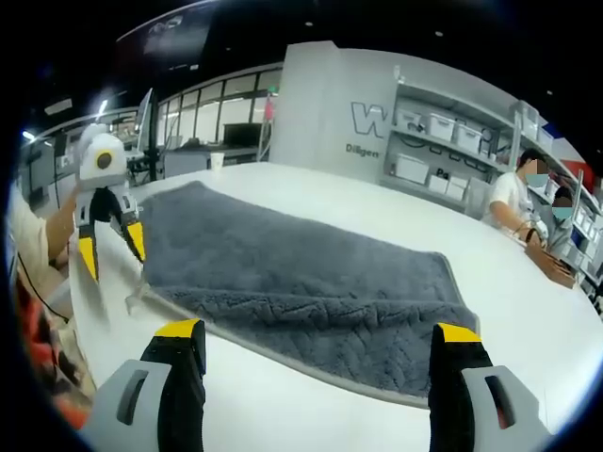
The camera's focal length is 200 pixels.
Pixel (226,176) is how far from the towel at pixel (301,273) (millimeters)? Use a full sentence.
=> The 3D distance between the towel at pixel (301,273) and pixel (226,176) comes to 675 millimeters.
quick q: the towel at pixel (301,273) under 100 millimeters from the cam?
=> no
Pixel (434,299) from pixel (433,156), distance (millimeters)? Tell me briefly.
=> The distance separating pixel (434,299) and pixel (433,156) is roughly 2609 millimeters.
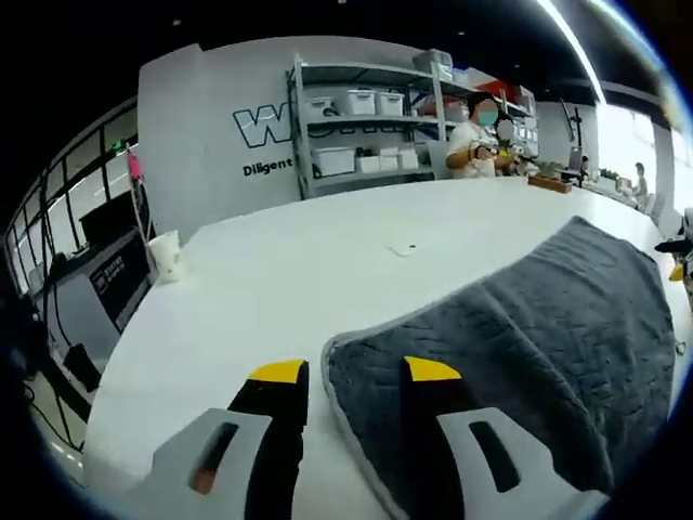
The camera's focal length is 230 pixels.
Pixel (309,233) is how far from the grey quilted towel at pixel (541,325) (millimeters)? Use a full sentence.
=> The 3D distance between the grey quilted towel at pixel (541,325) and pixel (309,233) comes to 436 millimeters.
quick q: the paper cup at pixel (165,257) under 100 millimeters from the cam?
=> no
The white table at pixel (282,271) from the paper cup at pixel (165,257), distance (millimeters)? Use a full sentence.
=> The distance separating the white table at pixel (282,271) and the paper cup at pixel (165,257) is roughly 232 millimeters.
